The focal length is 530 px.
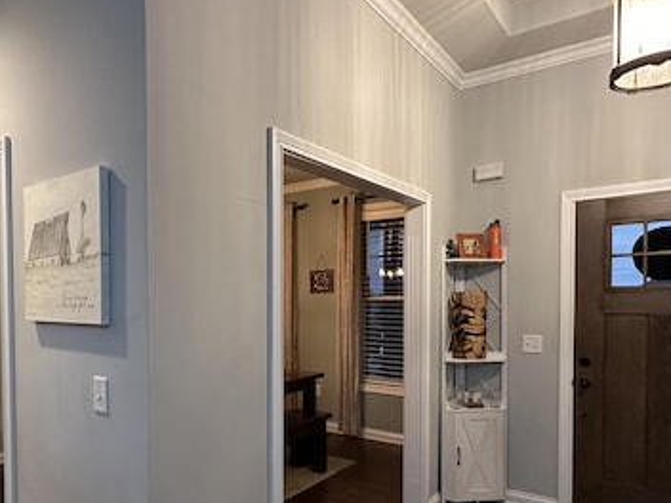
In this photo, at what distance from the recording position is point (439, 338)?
3.65 m

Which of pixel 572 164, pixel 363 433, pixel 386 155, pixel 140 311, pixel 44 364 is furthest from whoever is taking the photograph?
pixel 363 433

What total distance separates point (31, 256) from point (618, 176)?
11.0 ft

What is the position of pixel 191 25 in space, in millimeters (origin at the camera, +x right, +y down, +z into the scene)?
(-484, -724, 1773)

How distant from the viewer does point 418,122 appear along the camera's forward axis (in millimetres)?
3455

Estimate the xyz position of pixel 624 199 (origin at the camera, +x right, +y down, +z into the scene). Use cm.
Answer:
(172, -29, 357)

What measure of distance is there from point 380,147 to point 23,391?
6.91ft

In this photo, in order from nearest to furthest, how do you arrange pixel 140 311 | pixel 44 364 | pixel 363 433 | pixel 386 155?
pixel 140 311, pixel 44 364, pixel 386 155, pixel 363 433

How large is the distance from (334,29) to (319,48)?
189mm

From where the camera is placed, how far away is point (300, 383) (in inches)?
170

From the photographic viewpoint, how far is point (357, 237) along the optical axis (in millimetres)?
5674

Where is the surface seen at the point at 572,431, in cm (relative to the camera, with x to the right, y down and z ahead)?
(152, 120, 357)

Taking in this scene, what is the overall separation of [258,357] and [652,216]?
8.84 feet

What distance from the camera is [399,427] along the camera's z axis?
17.5ft

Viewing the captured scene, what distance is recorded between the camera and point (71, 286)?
171 centimetres

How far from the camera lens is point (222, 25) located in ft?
6.24

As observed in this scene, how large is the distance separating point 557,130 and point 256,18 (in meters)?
2.45

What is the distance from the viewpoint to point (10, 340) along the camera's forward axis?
1.98 meters

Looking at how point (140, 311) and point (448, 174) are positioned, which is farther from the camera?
point (448, 174)

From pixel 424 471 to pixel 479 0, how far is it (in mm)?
2790

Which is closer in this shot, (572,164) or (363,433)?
(572,164)

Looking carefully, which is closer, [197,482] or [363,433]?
[197,482]

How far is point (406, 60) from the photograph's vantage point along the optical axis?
3.32 metres
